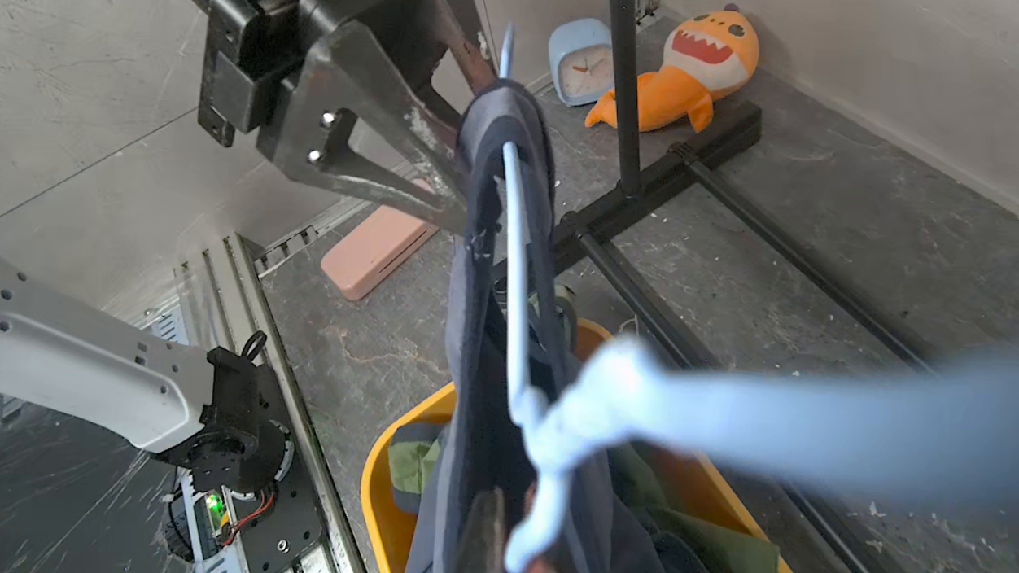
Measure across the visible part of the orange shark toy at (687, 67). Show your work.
Physical size ~ 9.1 cm
Edge pixels: (665, 48), (721, 97)
Apparent size = sqrt((721 - 665)**2 + (97 - 48)**2) = 74 px
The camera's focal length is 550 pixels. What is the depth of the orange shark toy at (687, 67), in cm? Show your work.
Distance from the camera = focal length * physical size / apparent size = 550 * 9.1 / 74 = 67.6 cm
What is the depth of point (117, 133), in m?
0.608
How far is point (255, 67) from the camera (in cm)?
17.1
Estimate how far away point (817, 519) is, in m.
0.433
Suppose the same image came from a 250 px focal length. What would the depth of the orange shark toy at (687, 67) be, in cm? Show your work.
Distance from the camera = focal length * physical size / apparent size = 250 * 9.1 / 74 = 30.7 cm
